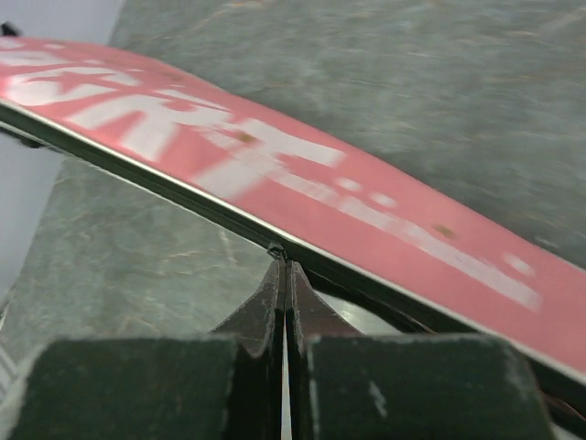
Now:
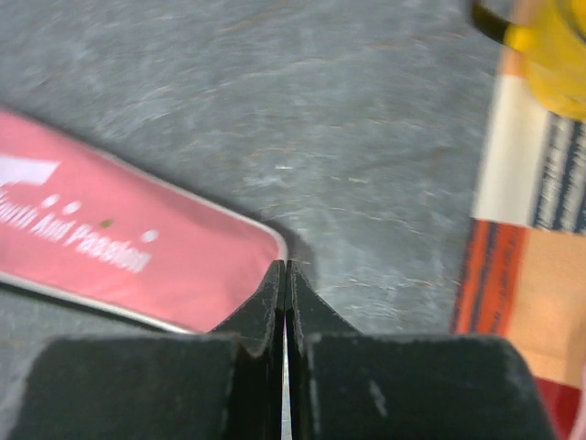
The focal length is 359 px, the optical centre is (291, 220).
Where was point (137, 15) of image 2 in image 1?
[386, 46]
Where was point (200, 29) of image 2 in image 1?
[462, 74]
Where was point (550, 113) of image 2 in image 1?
out of view
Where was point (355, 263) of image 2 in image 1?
out of view
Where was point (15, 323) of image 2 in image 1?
[166, 314]
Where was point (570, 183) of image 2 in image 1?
out of view
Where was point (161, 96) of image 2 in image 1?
[398, 132]
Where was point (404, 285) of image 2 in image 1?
out of view
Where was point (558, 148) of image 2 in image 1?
out of view
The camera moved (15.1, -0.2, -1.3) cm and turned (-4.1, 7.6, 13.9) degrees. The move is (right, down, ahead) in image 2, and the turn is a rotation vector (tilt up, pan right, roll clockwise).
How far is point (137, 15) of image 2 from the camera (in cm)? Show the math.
Match in image 1: (386, 46)
Lens distortion: small
Without the rotation = (386, 46) rotated by (4.1, -7.6, -13.9) degrees = (292, 4)
Parallax in x = 292 - 137 = 155 px
Pixels from centre = 292 - 291 = 1 px
Depth = (focal length * move right - pixels from centre * move ahead) / parallax = (359 * 15.1 - 1 * (-1.3)) / 155 = (5420.9 - (-1.3)) / 155 = 5422.2 / 155 = 35.0 cm
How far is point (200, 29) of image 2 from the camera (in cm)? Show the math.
Match in image 1: (462, 74)
Lens distortion: small
Without the rotation = (462, 74) rotated by (4.1, -7.6, -13.9) degrees = (370, 20)
Parallax in x = 370 - 200 = 170 px
Pixels from centre = 370 - 291 = 79 px
Depth = (focal length * move right - pixels from centre * move ahead) / parallax = (359 * 15.1 - 79 * (-1.3)) / 170 = (5420.9 - (-102.7)) / 170 = 5523.6 / 170 = 32.5 cm
